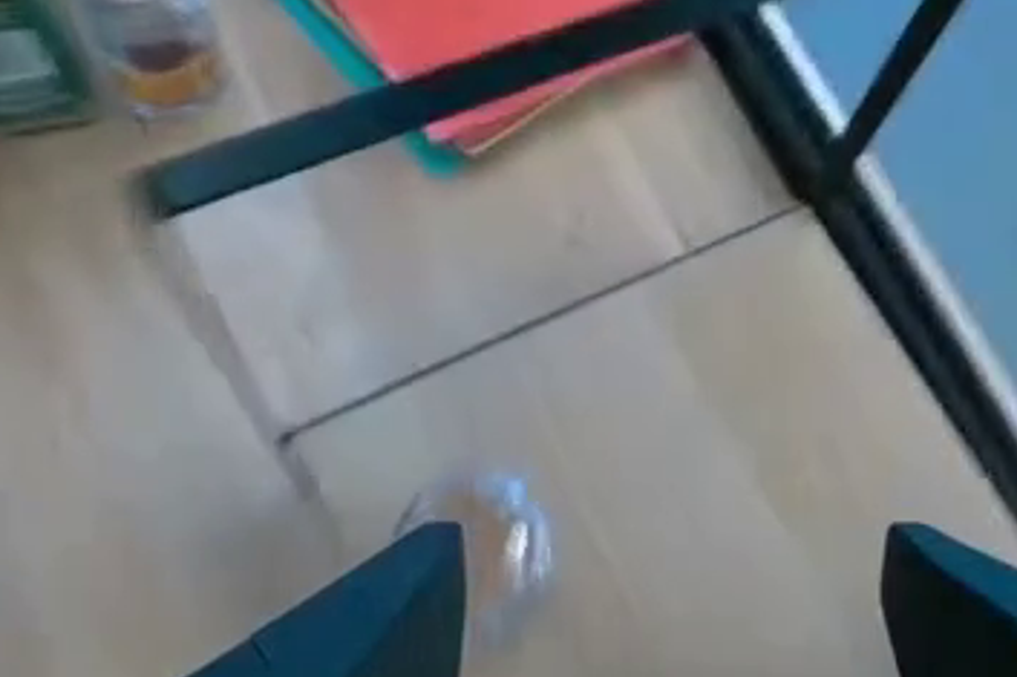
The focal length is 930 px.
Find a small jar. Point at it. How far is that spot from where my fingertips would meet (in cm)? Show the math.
Where the fingertips would meet: pixel (681, 559), depth ≈ 10.9 cm
Small jar: pixel (148, 18), depth ≈ 32.8 cm
Ahead = object depth - fingertip depth = 32.8 - 10.9 = 21.9 cm
Right of the fingertips ≈ -16.8 cm
Down from the fingertips ≈ -15.4 cm
Total distance = √(ahead² + right² + down²) = √(21.9² + (-16.8)² + (-15.4)²) = 31.6 cm
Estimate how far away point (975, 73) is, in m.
1.469
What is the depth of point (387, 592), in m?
0.085
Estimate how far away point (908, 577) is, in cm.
9.8
